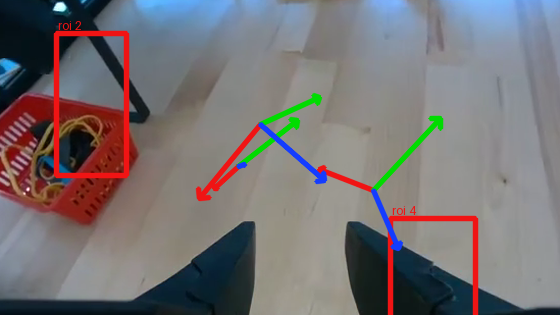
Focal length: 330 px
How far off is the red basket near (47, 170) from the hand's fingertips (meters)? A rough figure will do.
0.33 metres.

